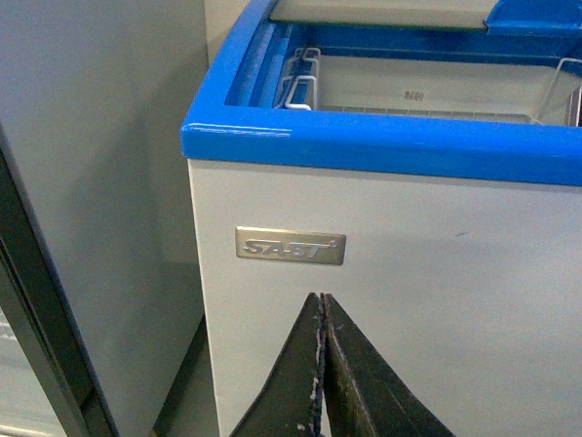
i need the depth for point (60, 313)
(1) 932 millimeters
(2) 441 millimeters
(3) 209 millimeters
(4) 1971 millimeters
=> 2
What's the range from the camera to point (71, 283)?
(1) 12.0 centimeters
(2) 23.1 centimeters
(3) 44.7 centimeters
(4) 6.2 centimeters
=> 3
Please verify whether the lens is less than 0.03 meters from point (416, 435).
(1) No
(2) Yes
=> 1
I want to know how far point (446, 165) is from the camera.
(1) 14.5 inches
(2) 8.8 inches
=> 2
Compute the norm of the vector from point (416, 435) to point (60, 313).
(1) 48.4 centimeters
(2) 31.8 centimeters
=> 1
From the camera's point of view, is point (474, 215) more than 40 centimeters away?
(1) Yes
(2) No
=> 2
